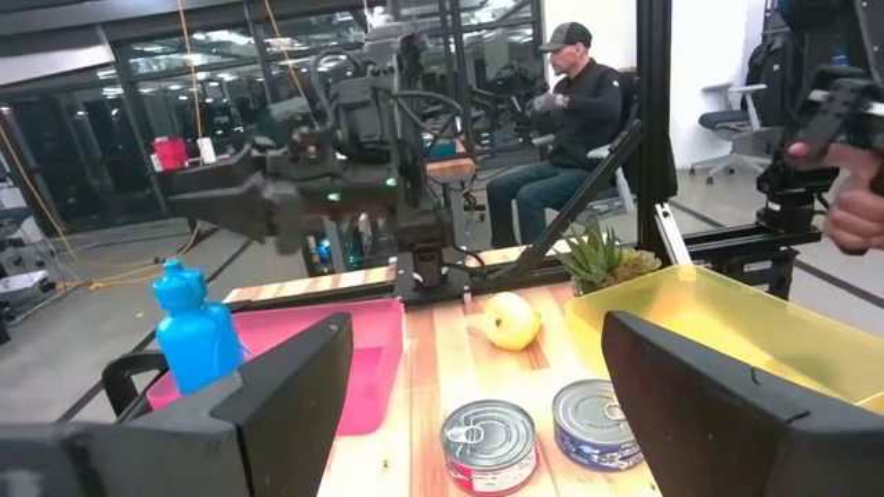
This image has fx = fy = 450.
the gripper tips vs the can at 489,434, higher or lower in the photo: Higher.
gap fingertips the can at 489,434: 0.321 metres.
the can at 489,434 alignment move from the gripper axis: 0.029 metres right and 0.231 metres down.
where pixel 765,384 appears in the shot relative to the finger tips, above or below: Below.
